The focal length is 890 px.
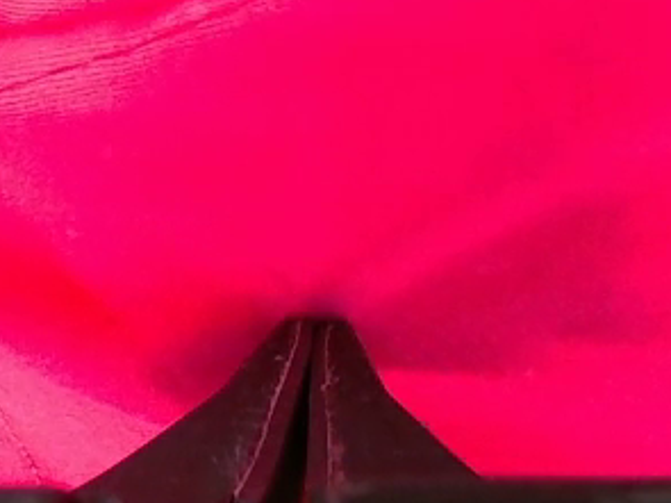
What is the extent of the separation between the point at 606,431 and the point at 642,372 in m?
0.015

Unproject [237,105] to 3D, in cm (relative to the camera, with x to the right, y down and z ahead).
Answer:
(-1.3, -2.0, 12.2)

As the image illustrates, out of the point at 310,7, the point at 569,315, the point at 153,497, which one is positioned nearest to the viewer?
the point at 153,497

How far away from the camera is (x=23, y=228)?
0.141m

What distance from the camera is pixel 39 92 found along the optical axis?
0.124 meters

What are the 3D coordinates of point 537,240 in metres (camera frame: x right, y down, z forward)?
(0.030, -0.002, 0.132)

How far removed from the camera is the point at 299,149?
126 millimetres

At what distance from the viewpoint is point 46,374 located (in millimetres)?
153

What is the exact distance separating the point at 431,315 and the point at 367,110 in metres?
0.037

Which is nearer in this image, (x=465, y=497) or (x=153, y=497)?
(x=465, y=497)

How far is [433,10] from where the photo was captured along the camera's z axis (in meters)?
0.113

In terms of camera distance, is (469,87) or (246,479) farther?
(469,87)

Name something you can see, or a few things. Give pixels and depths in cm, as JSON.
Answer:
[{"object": "crimson cloth", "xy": [312, 187], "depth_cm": 12.9}]

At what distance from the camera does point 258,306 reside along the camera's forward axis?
0.471 ft

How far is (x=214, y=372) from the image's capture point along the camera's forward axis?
15.4 cm

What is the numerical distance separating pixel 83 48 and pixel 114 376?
59mm

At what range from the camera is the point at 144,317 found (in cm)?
14.7

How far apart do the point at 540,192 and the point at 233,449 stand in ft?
0.201
